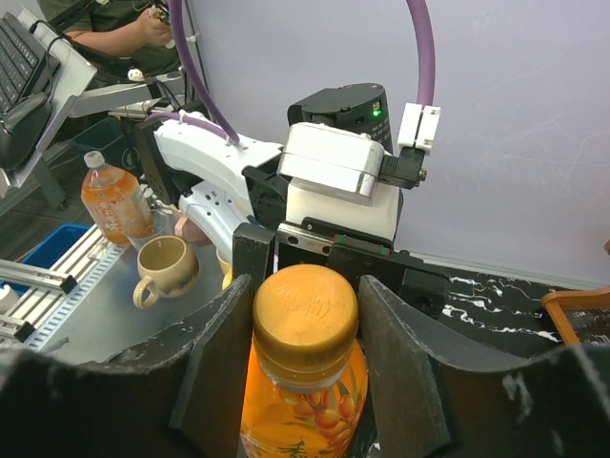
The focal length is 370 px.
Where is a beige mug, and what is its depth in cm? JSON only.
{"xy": [168, 264], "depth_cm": 67.3}
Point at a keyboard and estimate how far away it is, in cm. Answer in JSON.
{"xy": [26, 75], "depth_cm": 48.6}
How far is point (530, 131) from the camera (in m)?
0.56
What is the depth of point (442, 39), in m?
0.52
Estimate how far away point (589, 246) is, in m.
0.67
